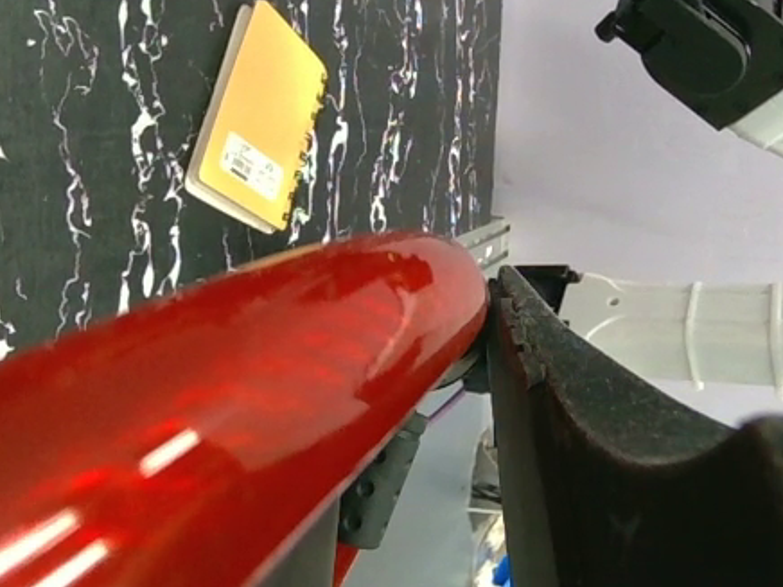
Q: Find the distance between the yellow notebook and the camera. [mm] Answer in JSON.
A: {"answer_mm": 408}
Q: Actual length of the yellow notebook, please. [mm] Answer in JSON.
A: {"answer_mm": 111}
